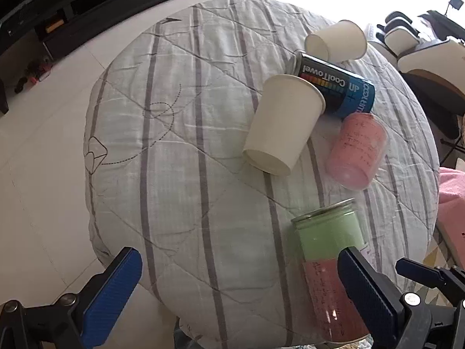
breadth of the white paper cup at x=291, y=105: 6 centimeters
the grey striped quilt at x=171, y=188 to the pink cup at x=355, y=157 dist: 19 centimeters
